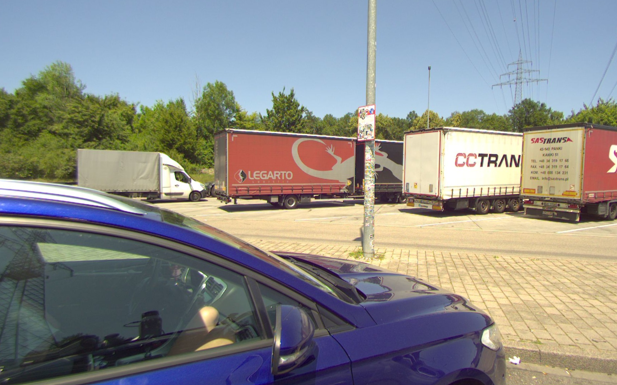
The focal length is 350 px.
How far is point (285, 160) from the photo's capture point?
18.9 m

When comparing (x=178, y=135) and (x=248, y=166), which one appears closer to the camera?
(x=248, y=166)

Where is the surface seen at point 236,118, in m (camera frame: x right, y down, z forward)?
(-8.48, -8.39, 41.75)

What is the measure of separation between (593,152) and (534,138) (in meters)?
2.23

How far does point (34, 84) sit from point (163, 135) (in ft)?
69.3

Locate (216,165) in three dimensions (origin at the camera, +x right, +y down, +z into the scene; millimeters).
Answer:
(-4921, -1385, 18859)

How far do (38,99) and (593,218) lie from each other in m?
50.2

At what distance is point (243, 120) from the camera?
42991 mm

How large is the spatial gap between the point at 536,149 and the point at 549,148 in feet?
1.69

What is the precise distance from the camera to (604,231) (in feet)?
39.0

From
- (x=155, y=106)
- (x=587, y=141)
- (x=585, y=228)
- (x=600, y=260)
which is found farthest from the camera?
(x=155, y=106)

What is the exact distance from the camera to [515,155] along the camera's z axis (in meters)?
18.1

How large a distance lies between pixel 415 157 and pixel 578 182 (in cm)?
668

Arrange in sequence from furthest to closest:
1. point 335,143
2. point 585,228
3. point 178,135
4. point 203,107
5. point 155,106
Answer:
point 155,106 → point 203,107 → point 178,135 → point 335,143 → point 585,228

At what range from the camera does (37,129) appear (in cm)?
4632

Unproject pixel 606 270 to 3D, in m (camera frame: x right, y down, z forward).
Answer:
(4.91, 1.24, 5.58)

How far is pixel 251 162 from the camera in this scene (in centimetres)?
1801

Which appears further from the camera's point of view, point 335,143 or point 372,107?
point 335,143

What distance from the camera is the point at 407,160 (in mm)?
17308

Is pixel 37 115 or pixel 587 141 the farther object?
pixel 37 115

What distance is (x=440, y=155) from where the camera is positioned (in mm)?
15591

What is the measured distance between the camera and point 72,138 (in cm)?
3620

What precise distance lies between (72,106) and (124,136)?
529cm
